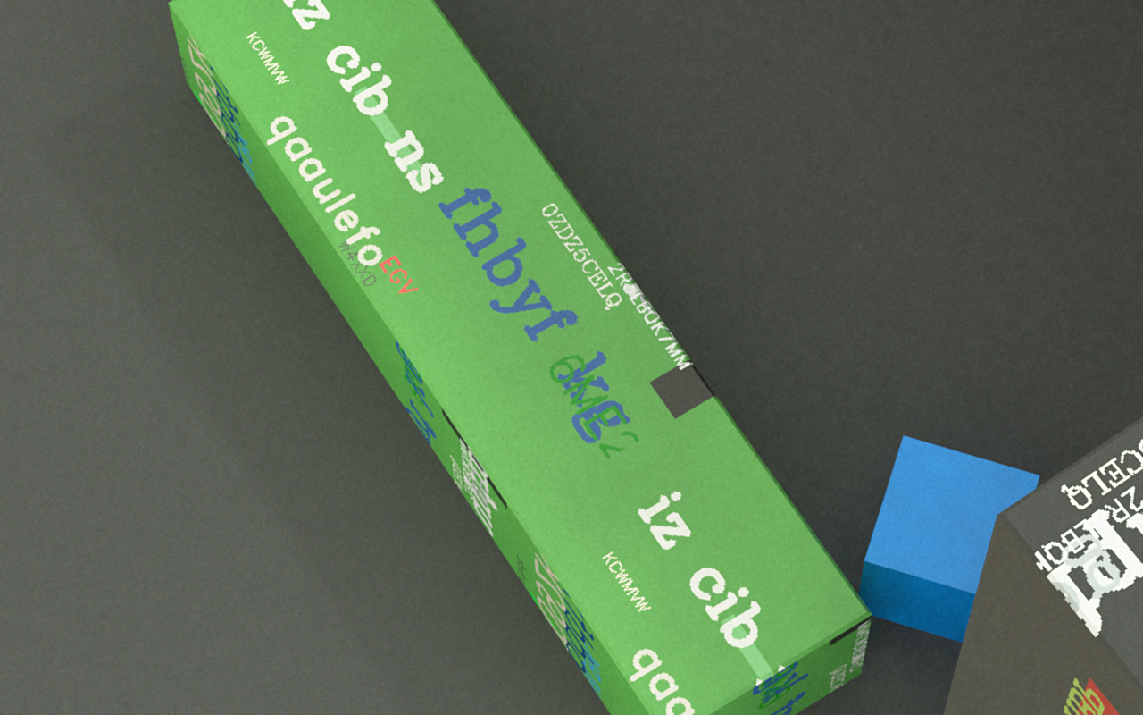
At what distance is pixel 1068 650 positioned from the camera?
1.871 feet

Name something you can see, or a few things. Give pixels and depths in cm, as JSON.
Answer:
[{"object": "cube", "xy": [936, 535], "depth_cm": 70.3}]

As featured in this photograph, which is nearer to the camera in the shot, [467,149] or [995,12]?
[467,149]

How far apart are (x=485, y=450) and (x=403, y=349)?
29 millimetres

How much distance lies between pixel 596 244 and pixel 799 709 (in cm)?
10.5

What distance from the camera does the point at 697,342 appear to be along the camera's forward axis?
0.753m

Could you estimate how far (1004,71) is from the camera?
0.780 metres

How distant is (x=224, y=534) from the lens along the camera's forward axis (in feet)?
2.414

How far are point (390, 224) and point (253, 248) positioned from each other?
0.051 metres

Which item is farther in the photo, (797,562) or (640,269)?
(640,269)

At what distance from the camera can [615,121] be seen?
0.776 meters

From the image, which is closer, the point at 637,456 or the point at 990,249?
the point at 637,456

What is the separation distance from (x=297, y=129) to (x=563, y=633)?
121 millimetres

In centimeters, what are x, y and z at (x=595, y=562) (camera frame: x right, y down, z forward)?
(0.5, 4.1, 69.2)

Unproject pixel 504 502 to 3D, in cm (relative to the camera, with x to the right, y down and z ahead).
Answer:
(-1.3, 2.9, 70.0)

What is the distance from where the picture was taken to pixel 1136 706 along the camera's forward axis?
556 millimetres

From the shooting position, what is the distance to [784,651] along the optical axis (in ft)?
2.244

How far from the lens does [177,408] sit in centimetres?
74.8
